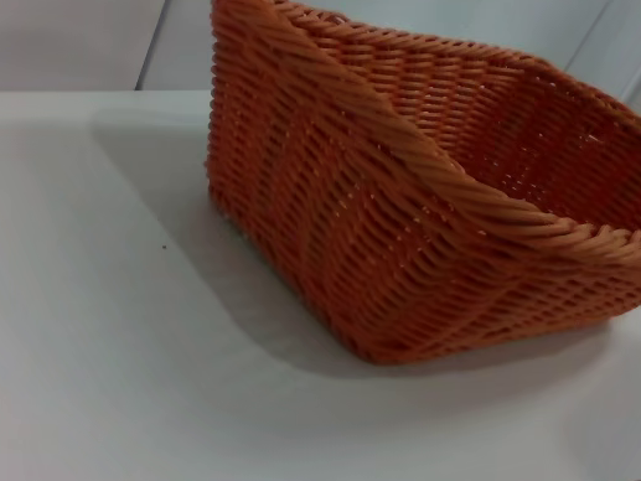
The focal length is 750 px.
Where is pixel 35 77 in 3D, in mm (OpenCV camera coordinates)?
(-138, -79, 362)

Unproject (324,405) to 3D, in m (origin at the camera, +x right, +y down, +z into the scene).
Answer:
(0.001, 0.058, 0.265)

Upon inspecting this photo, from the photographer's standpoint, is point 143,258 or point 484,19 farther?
point 484,19

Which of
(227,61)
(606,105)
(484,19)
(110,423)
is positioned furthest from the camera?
(484,19)

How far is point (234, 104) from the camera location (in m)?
0.311

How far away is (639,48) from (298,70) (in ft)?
3.591

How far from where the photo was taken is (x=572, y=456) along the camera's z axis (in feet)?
1.003

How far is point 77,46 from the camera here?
14.51 inches

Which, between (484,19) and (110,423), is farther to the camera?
(484,19)

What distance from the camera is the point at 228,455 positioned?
0.227 metres

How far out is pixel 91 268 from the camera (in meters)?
0.273

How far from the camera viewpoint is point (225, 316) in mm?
283

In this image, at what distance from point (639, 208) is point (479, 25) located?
0.325 metres

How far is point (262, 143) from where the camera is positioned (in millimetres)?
301

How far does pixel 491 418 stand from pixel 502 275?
0.269ft

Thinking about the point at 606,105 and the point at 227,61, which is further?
the point at 606,105

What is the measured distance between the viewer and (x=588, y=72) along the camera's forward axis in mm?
1075

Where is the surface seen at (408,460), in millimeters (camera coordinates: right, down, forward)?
(30, 75, 261)

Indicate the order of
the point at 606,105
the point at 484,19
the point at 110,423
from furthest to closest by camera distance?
the point at 484,19 → the point at 606,105 → the point at 110,423

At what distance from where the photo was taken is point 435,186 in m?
0.228

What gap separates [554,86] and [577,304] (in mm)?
203

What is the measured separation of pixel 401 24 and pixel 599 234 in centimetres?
38.8

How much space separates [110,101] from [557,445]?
10.75 inches
